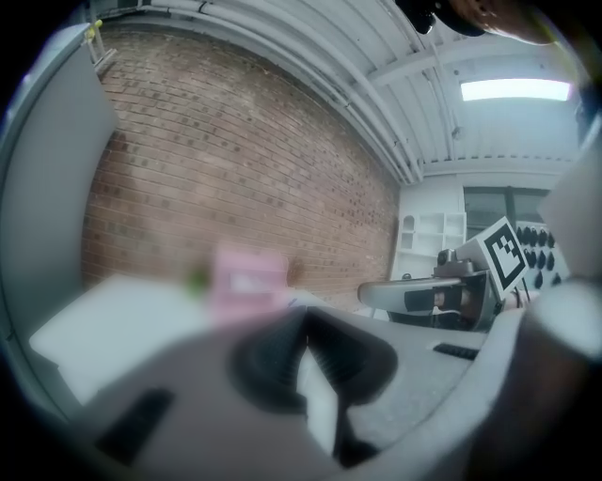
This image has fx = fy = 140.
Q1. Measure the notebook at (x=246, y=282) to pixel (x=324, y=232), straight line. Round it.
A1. Close to 3 feet.

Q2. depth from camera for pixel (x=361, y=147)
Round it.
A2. Around 5 feet.

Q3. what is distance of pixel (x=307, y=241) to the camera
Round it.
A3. Its depth is about 4 feet.

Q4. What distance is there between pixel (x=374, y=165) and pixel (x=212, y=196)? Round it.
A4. 6 feet

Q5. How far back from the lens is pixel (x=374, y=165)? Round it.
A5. 5 feet or so.

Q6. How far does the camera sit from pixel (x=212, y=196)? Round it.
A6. I'd estimate 2 feet.

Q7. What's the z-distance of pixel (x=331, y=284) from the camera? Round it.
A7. Approximately 4 feet.

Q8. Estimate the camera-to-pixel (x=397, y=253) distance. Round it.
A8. 7 feet.

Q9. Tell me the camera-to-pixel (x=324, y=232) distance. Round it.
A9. Roughly 4 feet from the viewpoint.

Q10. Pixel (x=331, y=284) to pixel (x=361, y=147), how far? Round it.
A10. My estimate is 5 feet.

